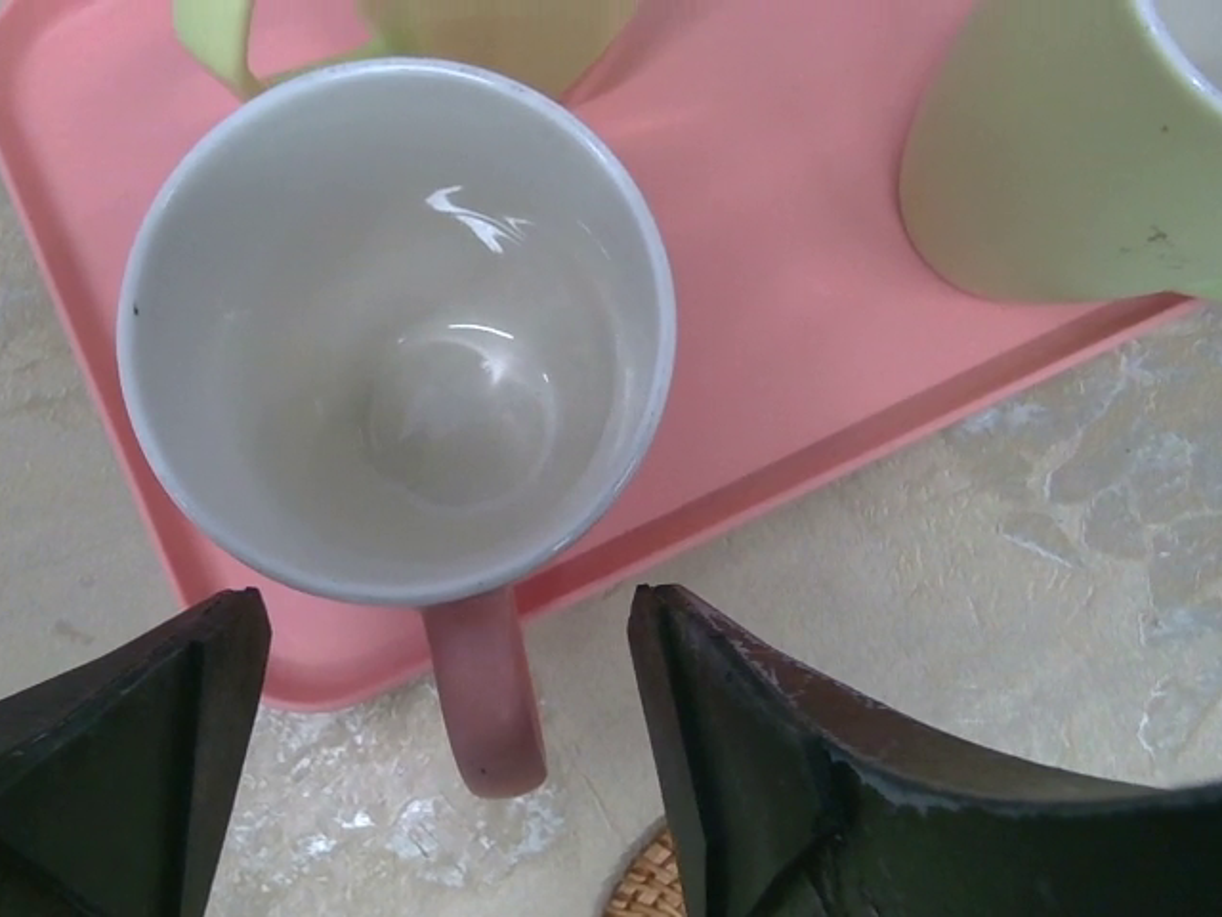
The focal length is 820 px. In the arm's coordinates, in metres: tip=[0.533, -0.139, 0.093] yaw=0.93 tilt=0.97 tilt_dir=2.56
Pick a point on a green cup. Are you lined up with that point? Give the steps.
Green cup: pixel (1098, 167)
Going straight down, the gripper lands at: (452, 605)
Gap right in the picture ≈ 0.111 m
Gap up in the picture ≈ 0.074 m
Picture right, in the arm's axes = (cos(yaw), sin(yaw)) = (cos(0.93), sin(0.93)) = (0.598, 0.802)
Picture up, in the arm's axes = (-sin(yaw), cos(yaw)) = (-0.802, 0.598)
Move = gap right * picture right + gap up * picture up = 0.111 * (0.598, 0.802) + 0.074 * (-0.802, 0.598) = (0.007, 0.133) m
New position = tip + move = (0.533, -0.139) + (0.007, 0.133) = (0.540, -0.006) m
Distance to move = sqrt(0.007^2 + 0.133^2) = 0.133 m
Lined up (within 0.02 m)? 0.133 >= 0.02, so no
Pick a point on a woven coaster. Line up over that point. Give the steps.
Woven coaster: pixel (653, 870)
Going straight down, the gripper lands at: (452, 605)
Gap right in the picture ≈ 0.043 m
Gap up in the picture ≈ -0.068 m
Picture right, in the arm's axes = (cos(yaw), sin(yaw)) = (cos(0.93), sin(0.93)) = (0.598, 0.802)
Picture up, in the arm's axes = (-sin(yaw), cos(yaw)) = (-0.802, 0.598)
Move = gap right * picture right + gap up * picture up = 0.043 * (0.598, 0.802) + (-0.068) * (-0.802, 0.598) = (0.080, -0.006) m
New position = tip + move = (0.533, -0.139) + (0.080, -0.006) = (0.613, -0.145) m
Distance to move = sqrt(0.080^2 + (-0.006)^2) = 0.080 m
Lined up already (within 0.02 m)? 0.080 >= 0.02, so no
